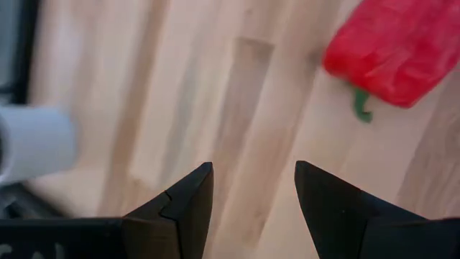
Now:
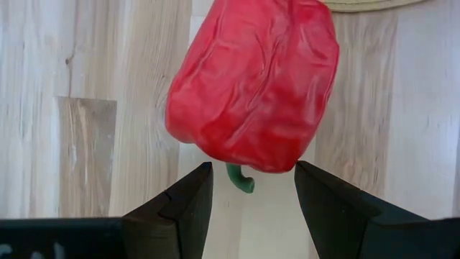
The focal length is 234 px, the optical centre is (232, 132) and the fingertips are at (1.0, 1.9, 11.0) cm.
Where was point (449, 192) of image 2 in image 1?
out of view
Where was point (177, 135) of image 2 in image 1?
[329, 67]
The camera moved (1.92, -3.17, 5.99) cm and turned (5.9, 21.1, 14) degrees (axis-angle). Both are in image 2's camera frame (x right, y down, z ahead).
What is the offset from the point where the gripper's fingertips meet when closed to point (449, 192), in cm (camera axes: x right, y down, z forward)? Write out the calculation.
In image 1: out of view, so can't triangulate
Estimated depth: about 14.8 cm
Right of the camera: about 14.0 cm
Down from the camera: about 3.9 cm
Offset = (right, down, depth) - fingertips = (14.0, 3.9, 14.8) - (1.0, 1.9, 11.0) = (13.0, 2.0, 3.8) cm
Between the fingers? no
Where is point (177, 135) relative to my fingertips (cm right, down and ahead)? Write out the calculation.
In image 1: (329, 67)
Lens distortion: small
Corrected for the turn = (329, 67) rotated by (-5.9, -21.1, -14) degrees = (224, 86)
Parallax in y = 86 - 135 = -49 px
Pixels from centre = 86 - 132 = -46 px
Depth = (focal length * move down - pixels from centre * move ahead) / parallax = (234 * (-3.17) - (-46) * 5.99) / (-49) = (-741.78 - (-275.54)) / (-49) = -466.24 / (-49) = 9.5 cm
Right of the camera = (x - centre x) * depth / focal length = (177 - 232) * 9.5 / 234 = -2.2 cm
Down from the camera = (y - centre y) * depth / focal length = (135 - 132) * 9.5 / 234 = 0.1 cm
Offset = (right, down, depth) - fingertips = (-2.2, 0.1, 9.5) - (1.0, 1.9, 11.0) = (-3.2, -1.8, -1.5) cm
Between the fingers? no
